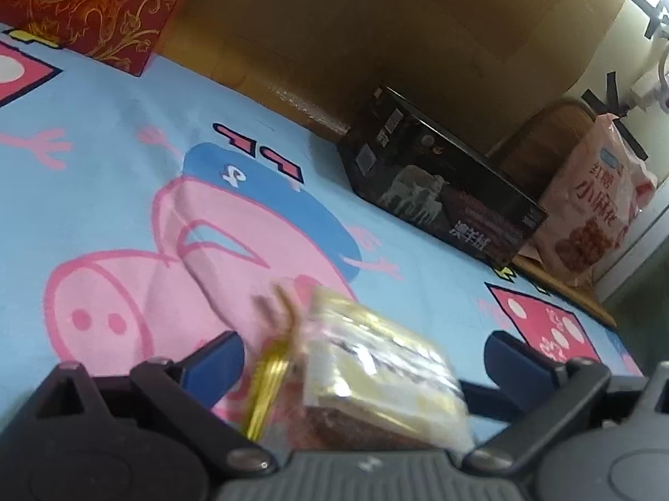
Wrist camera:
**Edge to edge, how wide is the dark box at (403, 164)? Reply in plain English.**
Something like 8.7 cm.

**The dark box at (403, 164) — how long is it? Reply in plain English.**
22.1 cm.

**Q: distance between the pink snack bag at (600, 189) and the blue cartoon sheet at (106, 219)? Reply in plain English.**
That's roughly 55.1 cm.

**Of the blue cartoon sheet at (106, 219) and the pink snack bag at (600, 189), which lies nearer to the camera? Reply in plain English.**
That would be the blue cartoon sheet.

